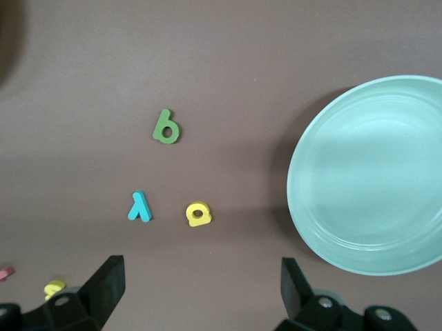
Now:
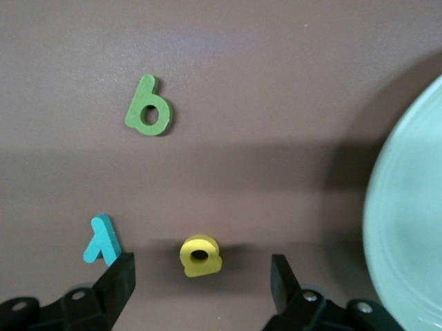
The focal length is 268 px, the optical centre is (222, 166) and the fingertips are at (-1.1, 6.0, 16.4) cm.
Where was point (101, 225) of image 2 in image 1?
[138, 196]
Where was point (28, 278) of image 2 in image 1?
[93, 232]
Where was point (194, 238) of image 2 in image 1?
[194, 203]
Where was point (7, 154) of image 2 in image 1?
[79, 156]
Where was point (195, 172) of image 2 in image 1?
[194, 163]
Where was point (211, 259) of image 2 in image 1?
[205, 215]
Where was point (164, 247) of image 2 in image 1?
[176, 209]
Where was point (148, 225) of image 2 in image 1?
[167, 196]
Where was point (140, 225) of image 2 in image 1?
[162, 196]
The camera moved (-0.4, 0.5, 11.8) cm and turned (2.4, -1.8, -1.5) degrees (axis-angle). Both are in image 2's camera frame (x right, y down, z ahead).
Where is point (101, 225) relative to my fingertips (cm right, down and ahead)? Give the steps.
Same point in image 1: (138, 196)
Lens distortion: small
Without the rotation = (138, 196) rotated by (-2.4, 1.8, 1.5) degrees = (146, 205)
Shift in x = 146 - 101 = 45 px
Pixels from centre = 146 - 222 = -76 px
Depth = (focal length × move right - pixels from centre × move ahead) / shift = (268 × (-0.4) - (-76) × 11.8) / 45 = (-107.2 - (-896.8)) / 45 = 789.6 / 45 = 17.5 cm
Right of the camera = (x - centre x) × depth / focal length = (101 - 222) × 17.5 / 268 = -7.9 cm
Down from the camera = (y - centre y) × depth / focal length = (225 - 166) × 17.5 / 268 = 3.9 cm
Offset = (right, down, depth) - fingertips = (-7.9, 3.9, 17.5) - (-1.1, 6.0, 16.4) = (-6.8, -2.1, 1.1) cm
Between the fingers? no
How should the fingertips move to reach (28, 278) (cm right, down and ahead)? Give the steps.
Same point in image 1: (93, 232)
Lens distortion: small
Without the rotation = (93, 232) rotated by (-2.4, 1.8, 1.5) degrees = (100, 240)
Shift in x = 100 - 28 = 72 px
Pixels from centre = 100 - 222 = -122 px
Depth = (focal length × move right - pixels from centre × move ahead) / shift = (268 × (-0.4) - (-122) × 11.8) / 72 = (-107.2 - (-1439.6)) / 72 = 1332.4 / 72 = 18.5 cm
Right of the camera ≈ -13.6 cm
Down from the camera ≈ 7.9 cm
Offset = (right, down, depth) - fingertips = (-13.6, 7.9, 18.5) - (-1.1, 6.0, 16.4) = (-12.5, 1.9, 2.1) cm
Between the fingers? no
